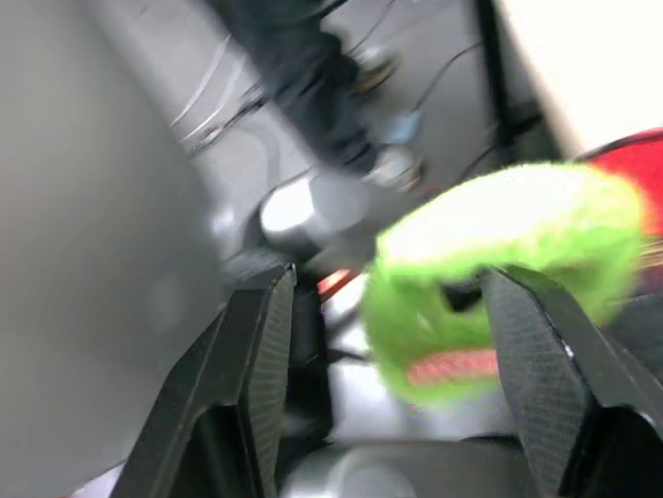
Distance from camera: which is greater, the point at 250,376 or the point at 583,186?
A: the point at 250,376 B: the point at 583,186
B

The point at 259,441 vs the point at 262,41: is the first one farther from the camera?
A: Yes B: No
B

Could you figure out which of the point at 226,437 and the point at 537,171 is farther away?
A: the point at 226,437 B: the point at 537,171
B

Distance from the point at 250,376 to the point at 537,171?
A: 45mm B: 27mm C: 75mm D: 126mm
C

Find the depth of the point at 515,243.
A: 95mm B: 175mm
A

